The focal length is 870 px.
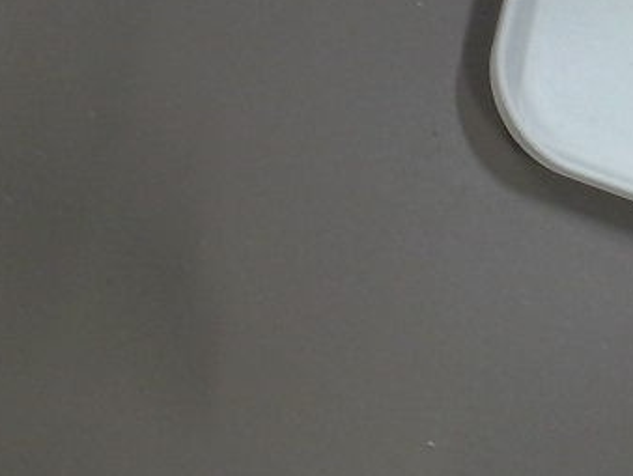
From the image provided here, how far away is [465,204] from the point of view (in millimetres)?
292

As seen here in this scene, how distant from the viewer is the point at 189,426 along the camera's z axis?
0.829 ft

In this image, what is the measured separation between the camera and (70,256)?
254mm

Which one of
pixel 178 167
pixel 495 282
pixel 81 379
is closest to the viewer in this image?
pixel 81 379

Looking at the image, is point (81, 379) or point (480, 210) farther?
point (480, 210)

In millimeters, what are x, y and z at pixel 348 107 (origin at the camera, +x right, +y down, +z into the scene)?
(10, -42, 288)

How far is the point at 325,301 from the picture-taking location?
0.27 meters

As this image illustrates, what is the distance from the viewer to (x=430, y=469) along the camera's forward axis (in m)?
0.27

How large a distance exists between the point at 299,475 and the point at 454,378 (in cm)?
6.0

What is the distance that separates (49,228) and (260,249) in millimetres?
63

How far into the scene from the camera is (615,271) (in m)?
0.30

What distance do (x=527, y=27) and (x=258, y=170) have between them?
0.360 feet

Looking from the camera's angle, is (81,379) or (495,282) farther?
(495,282)

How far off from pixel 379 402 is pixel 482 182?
0.271 feet

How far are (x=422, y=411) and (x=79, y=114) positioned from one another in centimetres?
14.0

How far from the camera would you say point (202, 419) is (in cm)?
25.4

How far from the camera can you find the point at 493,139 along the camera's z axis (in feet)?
0.98

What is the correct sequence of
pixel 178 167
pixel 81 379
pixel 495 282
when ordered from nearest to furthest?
1. pixel 81 379
2. pixel 178 167
3. pixel 495 282

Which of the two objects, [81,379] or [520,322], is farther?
[520,322]

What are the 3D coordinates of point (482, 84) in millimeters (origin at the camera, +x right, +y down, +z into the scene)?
(56, -52, 303)

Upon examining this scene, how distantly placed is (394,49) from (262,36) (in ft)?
0.15

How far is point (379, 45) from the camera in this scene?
0.30m

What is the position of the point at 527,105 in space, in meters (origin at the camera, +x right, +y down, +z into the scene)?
(0.071, -0.045, 0.302)
